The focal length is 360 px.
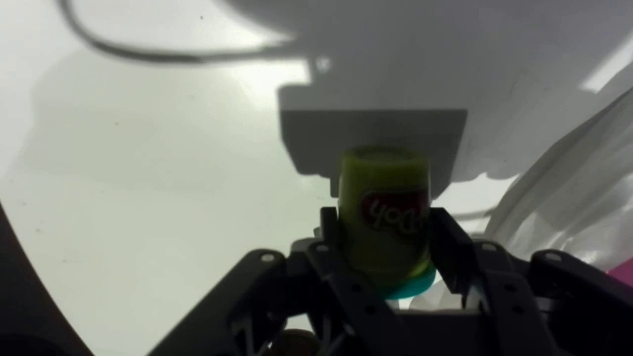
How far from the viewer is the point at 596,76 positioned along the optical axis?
16.7cm

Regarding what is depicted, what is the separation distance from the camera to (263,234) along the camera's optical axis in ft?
0.713

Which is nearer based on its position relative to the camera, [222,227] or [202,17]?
[202,17]

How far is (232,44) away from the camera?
0.161 metres

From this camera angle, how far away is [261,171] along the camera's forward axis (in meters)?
0.195

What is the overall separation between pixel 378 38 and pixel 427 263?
10.0 centimetres

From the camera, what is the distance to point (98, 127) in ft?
0.602

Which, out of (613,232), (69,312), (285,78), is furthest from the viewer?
(69,312)

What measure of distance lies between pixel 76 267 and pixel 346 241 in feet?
0.617

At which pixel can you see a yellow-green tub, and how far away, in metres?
(385,183), 0.144 metres

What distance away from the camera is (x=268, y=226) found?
214mm

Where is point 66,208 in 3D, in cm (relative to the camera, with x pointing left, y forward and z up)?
(14.6, 21.0, -1.7)

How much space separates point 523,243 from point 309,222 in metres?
0.123

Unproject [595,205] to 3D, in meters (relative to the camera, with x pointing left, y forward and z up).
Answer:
(-0.143, 0.188, -0.013)

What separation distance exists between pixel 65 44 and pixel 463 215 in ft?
0.713

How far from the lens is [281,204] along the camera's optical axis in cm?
20.6

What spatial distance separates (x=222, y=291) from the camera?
0.101 meters

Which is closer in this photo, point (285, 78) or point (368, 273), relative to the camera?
point (368, 273)
